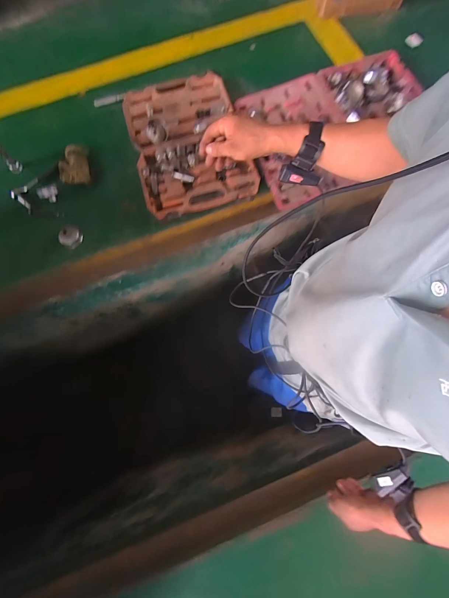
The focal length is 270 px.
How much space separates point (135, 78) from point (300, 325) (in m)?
1.33

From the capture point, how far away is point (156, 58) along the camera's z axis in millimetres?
1143

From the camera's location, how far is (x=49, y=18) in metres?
1.11

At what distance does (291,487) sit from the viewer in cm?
77.1

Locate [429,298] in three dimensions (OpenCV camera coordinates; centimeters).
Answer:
(16.2, -0.1, 21.3)

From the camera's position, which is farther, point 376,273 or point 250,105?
point 250,105

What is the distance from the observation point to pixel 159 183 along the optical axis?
95.6cm

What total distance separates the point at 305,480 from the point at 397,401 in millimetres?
645

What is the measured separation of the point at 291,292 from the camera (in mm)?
540

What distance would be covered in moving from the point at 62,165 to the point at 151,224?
15.36 inches

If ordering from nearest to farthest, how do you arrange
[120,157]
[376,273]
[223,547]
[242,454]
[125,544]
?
[376,273], [223,547], [125,544], [120,157], [242,454]

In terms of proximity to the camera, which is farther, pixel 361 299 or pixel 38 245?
pixel 38 245

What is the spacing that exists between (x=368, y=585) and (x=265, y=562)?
265mm

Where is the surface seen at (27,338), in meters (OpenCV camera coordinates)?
(-0.866, 0.173, 1.183)

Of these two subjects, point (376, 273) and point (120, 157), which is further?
point (120, 157)

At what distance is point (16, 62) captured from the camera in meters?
1.26

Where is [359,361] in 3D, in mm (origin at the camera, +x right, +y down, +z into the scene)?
(170, 78, 337)

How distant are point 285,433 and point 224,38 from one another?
5.850 ft

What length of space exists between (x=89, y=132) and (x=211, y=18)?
0.85 metres

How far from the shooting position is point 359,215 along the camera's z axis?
45.77 inches

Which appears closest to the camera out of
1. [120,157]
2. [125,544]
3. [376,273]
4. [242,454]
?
[376,273]

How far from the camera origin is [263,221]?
39.99 inches

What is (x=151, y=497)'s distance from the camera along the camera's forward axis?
3.609ft
